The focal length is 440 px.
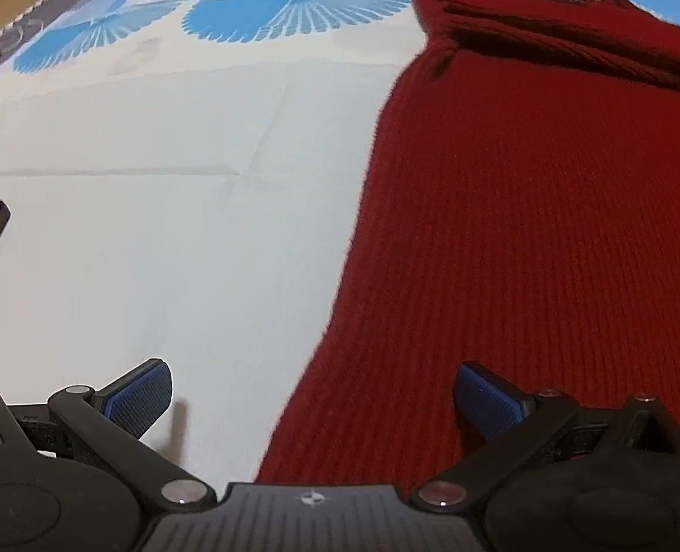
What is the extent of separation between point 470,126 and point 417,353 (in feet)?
0.531

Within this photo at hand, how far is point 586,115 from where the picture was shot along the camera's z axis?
267 mm

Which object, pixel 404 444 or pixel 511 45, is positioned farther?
pixel 511 45

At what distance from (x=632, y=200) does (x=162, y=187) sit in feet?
0.961

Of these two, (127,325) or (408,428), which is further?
(127,325)

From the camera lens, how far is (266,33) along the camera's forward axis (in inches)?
15.29

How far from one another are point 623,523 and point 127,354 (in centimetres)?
20.5

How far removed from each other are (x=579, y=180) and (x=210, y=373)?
0.226 metres

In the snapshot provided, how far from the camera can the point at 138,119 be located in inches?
12.41

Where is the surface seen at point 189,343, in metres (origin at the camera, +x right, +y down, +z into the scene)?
(-0.070, 0.032, 0.196)

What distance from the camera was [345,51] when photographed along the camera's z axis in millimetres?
352

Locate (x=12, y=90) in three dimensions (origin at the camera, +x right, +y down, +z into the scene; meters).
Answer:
(-0.406, -0.228, 0.400)

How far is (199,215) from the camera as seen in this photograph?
0.245 meters

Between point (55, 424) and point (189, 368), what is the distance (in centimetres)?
10.9

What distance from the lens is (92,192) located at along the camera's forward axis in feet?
0.880

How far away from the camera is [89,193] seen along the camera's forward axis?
267 millimetres

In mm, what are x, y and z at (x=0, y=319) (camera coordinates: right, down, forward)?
(-206, 29, 210)

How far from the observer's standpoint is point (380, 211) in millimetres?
217

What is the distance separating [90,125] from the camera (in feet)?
1.053

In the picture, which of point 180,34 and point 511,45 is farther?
point 180,34

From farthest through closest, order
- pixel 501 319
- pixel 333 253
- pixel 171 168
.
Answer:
pixel 171 168
pixel 333 253
pixel 501 319

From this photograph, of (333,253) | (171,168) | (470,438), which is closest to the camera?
(470,438)

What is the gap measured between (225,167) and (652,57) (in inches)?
15.12
